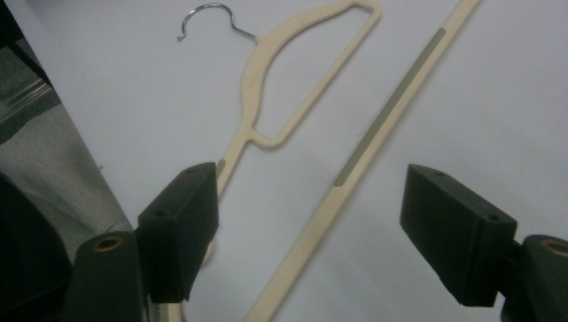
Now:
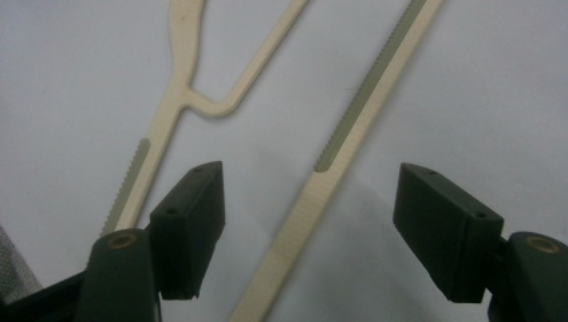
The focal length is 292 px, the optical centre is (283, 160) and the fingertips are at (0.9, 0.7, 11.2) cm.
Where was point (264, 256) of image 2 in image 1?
[290, 251]
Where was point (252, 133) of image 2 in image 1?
[293, 160]
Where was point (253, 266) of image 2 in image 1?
[281, 259]
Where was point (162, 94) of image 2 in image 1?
[234, 132]
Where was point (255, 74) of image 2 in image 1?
[297, 121]
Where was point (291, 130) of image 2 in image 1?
[319, 159]
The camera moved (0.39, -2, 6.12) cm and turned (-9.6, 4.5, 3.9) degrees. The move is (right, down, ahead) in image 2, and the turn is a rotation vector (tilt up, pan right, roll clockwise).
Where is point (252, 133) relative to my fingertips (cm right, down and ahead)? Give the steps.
Same point in image 1: (293, 160)
Lens distortion: small
With the camera's turn undone = (293, 160) rotated by (9.6, -4.5, -3.9) degrees = (268, 111)
Shift in y = 111 - 133 = -22 px
Pixels from centre = 111 - 160 = -49 px
Depth = (focal length · move down - pixels from centre · move ahead) / shift = (292 · (-2) - (-49) · 6.12) / (-22) = (-584 - (-299.88)) / (-22) = -284.12 / (-22) = 12.9 cm
Right of the camera = (x - centre x) · depth / focal length = (252 - 283) · 12.9 / 292 = -1.4 cm
Down from the camera = (y - centre y) · depth / focal length = (133 - 160) · 12.9 / 292 = -1.2 cm
From the fingertips = (right, down, depth) - fingertips = (-1.4, -1.2, 12.9) - (0.9, 0.7, 11.2) = (-2.3, -1.9, 1.7) cm
Is that point where the fingertips would close? no
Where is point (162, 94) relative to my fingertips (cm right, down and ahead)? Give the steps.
Same point in image 1: (234, 132)
Lens distortion: small
With the camera's turn undone = (234, 132) rotated by (9.6, -4.5, -3.9) degrees = (205, 85)
Shift in x = 205 - 162 = 43 px
Pixels from centre = 205 - 283 = -78 px
Depth = (focal length · move right - pixels from centre · move ahead) / shift = (292 · 0.39 - (-78) · 6.12) / 43 = (113.88 - (-477.36)) / 43 = 591.24 / 43 = 13.7 cm
Right of the camera = (x - centre x) · depth / focal length = (162 - 283) · 13.7 / 292 = -5.7 cm
Down from the camera = (y - centre y) · depth / focal length = (94 - 160) · 13.7 / 292 = -3.1 cm
From the fingertips = (right, down, depth) - fingertips = (-5.7, -3.1, 13.7) - (0.9, 0.7, 11.2) = (-6.6, -3.8, 2.5) cm
Is that point where the fingertips would close? no
